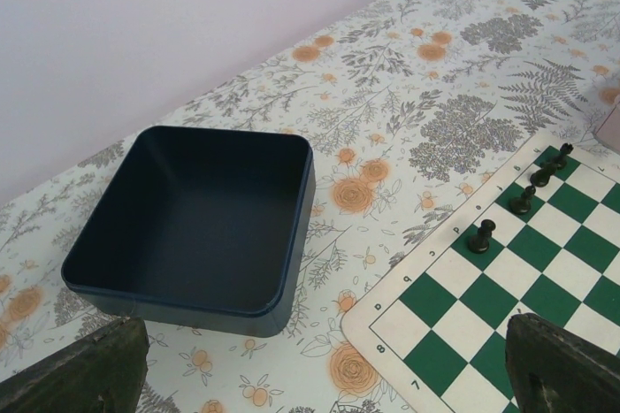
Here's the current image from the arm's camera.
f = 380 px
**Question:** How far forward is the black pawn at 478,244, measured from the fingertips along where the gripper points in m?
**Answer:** 0.230 m

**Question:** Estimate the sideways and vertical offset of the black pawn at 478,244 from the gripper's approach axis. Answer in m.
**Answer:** 0.143 m to the right and 0.114 m down

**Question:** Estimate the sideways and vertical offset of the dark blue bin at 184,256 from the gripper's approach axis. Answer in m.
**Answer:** 0.136 m to the left and 0.137 m down

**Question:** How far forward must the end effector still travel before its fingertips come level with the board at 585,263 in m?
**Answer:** 0.220 m

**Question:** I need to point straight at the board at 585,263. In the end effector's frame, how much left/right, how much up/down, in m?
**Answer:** 0.238 m to the right and 0.126 m down

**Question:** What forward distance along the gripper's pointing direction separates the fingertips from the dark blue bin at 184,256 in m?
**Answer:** 0.244 m

